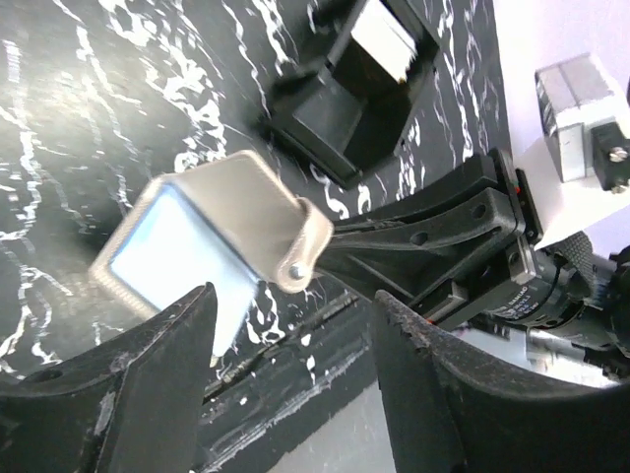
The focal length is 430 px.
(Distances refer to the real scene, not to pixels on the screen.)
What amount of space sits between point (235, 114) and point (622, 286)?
1.058ft

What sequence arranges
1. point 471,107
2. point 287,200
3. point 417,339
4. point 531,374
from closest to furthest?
1. point 531,374
2. point 417,339
3. point 287,200
4. point 471,107

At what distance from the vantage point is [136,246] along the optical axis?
22.3 cm

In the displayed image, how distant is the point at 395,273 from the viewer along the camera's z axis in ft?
0.83

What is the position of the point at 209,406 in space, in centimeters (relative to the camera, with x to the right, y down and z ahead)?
(-10.6, 16.9, 41.6)

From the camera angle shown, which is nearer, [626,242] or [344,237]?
[344,237]

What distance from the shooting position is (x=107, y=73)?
32.6 centimetres

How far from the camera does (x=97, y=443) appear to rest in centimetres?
6.3

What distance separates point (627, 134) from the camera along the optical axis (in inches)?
6.68

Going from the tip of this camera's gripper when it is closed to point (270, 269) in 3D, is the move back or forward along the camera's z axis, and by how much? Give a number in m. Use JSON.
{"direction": "forward", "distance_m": 0.102}

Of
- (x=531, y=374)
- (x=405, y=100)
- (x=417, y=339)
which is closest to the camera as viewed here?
(x=531, y=374)

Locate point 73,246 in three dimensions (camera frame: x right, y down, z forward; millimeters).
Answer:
(-189, 8, 323)

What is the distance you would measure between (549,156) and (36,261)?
0.34 meters

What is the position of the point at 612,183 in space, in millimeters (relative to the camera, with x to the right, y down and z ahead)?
(121, -22, 178)

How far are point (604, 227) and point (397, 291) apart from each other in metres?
0.59

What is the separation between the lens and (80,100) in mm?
316

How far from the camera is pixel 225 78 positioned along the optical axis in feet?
1.27

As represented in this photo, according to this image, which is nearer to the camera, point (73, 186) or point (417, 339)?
point (417, 339)

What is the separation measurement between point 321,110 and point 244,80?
94mm

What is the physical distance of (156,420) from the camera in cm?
8.9

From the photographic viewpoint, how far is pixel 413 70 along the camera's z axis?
1.504 feet

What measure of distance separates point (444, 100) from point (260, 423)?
47.1 centimetres

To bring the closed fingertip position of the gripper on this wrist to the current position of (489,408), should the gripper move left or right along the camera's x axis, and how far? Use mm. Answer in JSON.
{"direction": "right", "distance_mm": 33}

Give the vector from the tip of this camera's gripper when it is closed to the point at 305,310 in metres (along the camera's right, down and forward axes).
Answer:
(-0.002, 0.064, 0.327)

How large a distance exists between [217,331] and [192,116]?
20.5cm

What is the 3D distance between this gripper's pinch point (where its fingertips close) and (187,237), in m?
0.12
